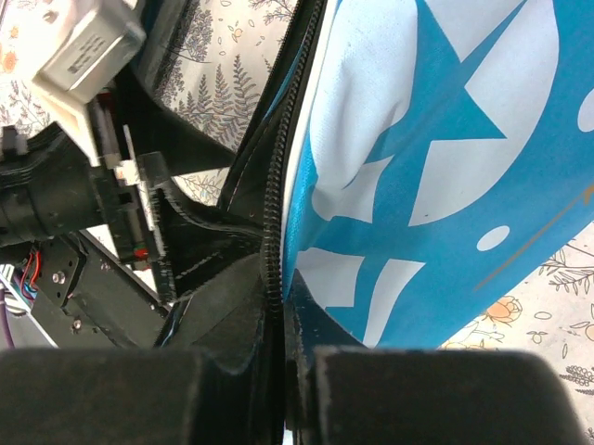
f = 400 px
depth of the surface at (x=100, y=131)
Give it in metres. I'd say 0.194 metres.
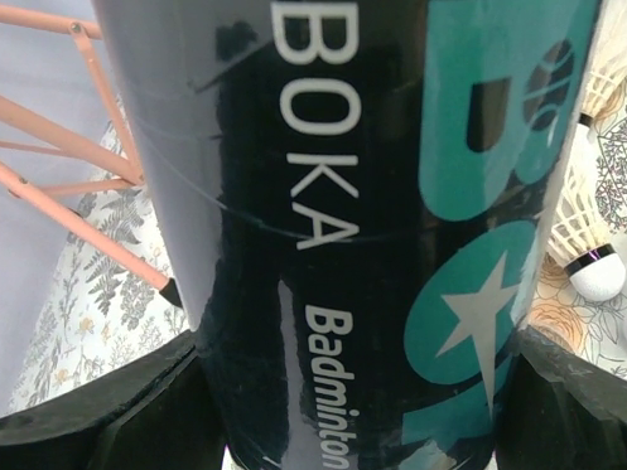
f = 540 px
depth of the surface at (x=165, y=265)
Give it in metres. I'd say 0.538 metres.
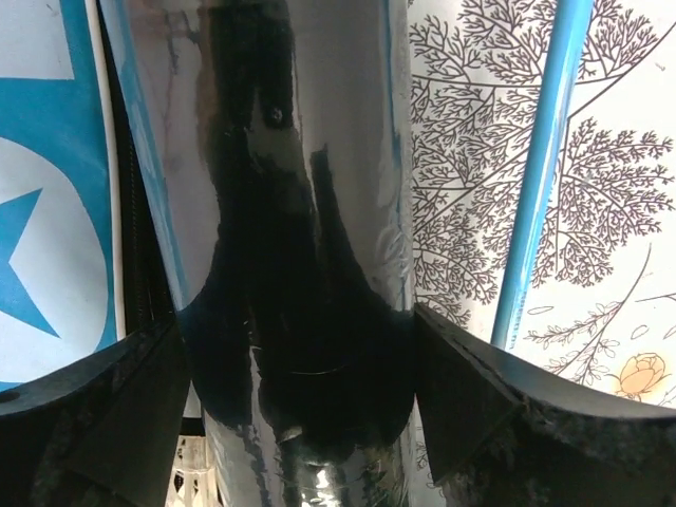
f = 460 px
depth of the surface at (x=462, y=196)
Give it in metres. I'd say 0.155 metres.
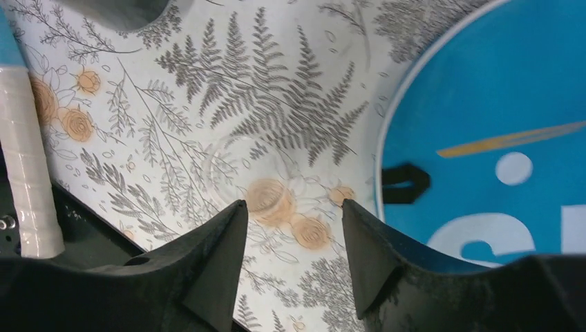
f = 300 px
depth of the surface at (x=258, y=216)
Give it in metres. I'd say 0.241 metres.
